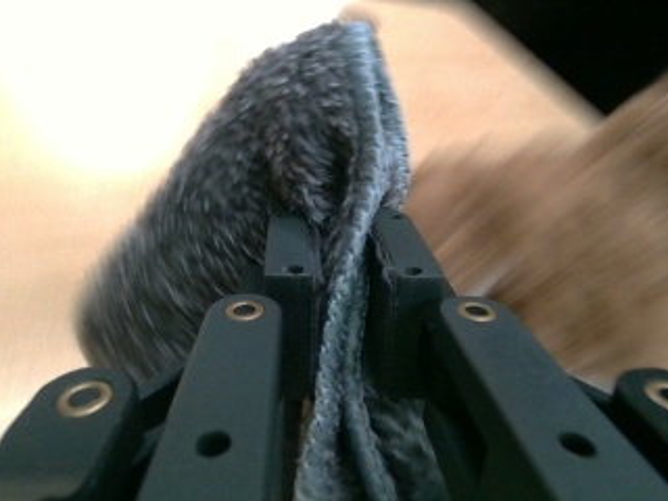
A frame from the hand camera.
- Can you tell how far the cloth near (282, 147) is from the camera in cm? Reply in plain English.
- The cloth near (282, 147) sits about 10.8 cm away.
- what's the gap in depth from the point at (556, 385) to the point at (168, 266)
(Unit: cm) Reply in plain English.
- Around 6.2 cm deeper.
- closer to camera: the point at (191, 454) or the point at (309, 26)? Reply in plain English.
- the point at (191, 454)
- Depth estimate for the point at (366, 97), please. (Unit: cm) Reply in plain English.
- The point at (366, 97) sits about 10.3 cm away.
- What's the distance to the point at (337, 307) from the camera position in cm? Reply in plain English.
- 9.1 cm.
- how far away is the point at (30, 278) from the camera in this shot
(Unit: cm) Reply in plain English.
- Its depth is about 17.9 cm.
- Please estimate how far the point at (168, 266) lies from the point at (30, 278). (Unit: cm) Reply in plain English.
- About 9.7 cm apart.
